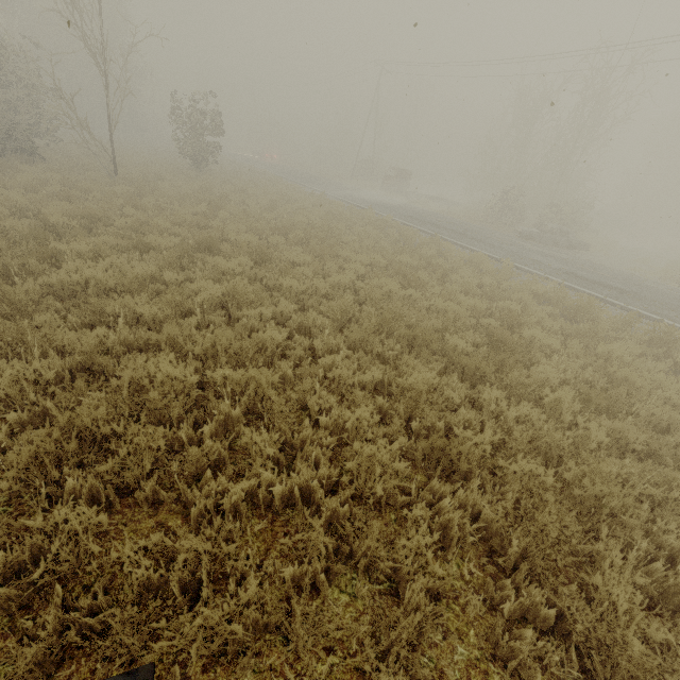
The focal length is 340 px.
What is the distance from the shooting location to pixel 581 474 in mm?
3996

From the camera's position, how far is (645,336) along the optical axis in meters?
8.30

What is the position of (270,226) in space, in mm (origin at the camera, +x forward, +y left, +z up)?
(11844, 2424, 3942)

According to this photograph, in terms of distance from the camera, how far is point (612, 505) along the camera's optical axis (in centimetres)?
351

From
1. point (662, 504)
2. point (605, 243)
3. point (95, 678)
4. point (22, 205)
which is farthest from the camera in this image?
point (605, 243)

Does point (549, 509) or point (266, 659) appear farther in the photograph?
point (549, 509)

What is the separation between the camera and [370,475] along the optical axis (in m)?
3.73

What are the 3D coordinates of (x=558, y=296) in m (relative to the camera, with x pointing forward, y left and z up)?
(10.38, -6.66, 1.31)

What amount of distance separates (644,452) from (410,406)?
11.2ft

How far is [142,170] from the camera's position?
1922cm

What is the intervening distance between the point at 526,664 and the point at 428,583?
94cm

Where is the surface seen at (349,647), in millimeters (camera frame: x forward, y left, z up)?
(2617, -70, -2368)

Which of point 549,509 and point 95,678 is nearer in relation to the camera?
point 95,678

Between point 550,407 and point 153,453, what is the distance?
5.45 m

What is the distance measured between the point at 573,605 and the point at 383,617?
5.60ft

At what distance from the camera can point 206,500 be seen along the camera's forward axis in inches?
126

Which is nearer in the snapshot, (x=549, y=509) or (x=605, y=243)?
(x=549, y=509)

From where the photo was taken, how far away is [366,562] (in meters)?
2.95

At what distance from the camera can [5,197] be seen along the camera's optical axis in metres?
10.2

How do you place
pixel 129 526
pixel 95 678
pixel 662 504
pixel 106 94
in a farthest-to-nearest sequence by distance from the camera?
pixel 106 94 > pixel 662 504 > pixel 129 526 > pixel 95 678
